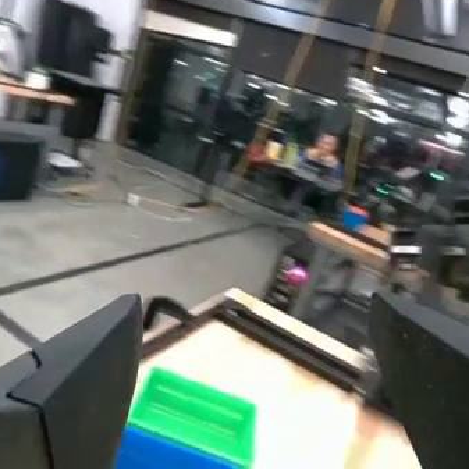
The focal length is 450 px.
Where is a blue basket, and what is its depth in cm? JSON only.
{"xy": [156, 459], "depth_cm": 46.8}
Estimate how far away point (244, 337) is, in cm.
88.5
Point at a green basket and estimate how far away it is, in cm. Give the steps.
Position in the image: (192, 414)
Endpoints: (142, 392), (253, 441)
Size in the image = sqrt((253 - 142)^2 + (441 - 392)^2) = 121 px
True size: about 14.9 cm
Distance = focal length * true size / size in the image = 450 * 14.9 / 121 = 55.4 cm
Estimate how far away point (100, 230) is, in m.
3.458
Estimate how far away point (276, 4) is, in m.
4.459
